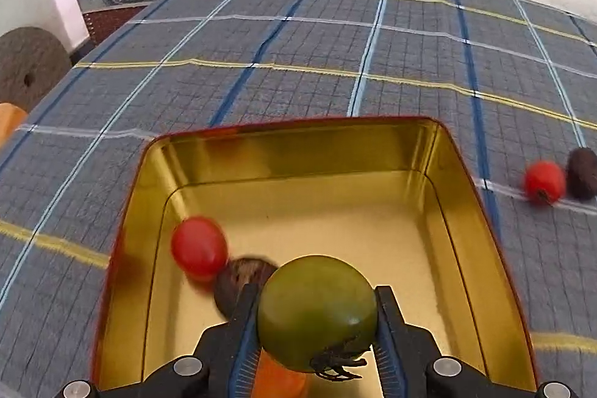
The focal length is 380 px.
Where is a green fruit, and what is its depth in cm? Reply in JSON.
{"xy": [316, 312], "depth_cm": 9.4}
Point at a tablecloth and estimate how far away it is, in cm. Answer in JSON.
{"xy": [313, 53], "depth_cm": 34.8}
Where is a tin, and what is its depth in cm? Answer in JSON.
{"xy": [460, 175], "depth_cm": 18.8}
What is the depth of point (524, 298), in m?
0.184
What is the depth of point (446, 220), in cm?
21.1
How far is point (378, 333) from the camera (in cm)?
9.7
